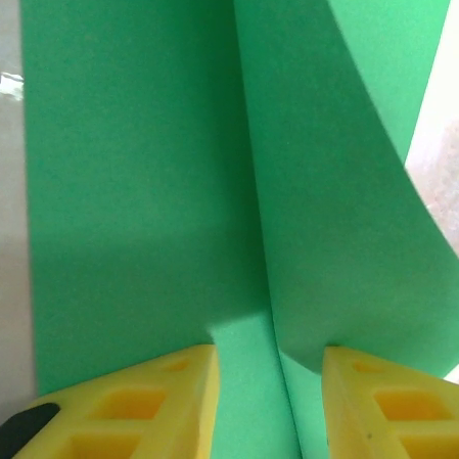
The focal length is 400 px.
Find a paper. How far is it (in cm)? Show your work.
Position in the image: (148, 244)
Edges: (30, 218), (421, 205)
Span in the image = sqrt((421 - 30)^2 + (218 - 205)^2) = 391 px
Physical span ≈ 6.7 cm
Depth = focal length * physical span / span in the image = 400 * 6.7 / 391 = 6.9 cm
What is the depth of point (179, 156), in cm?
6.8
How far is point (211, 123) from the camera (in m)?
0.070
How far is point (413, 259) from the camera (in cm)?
8.2
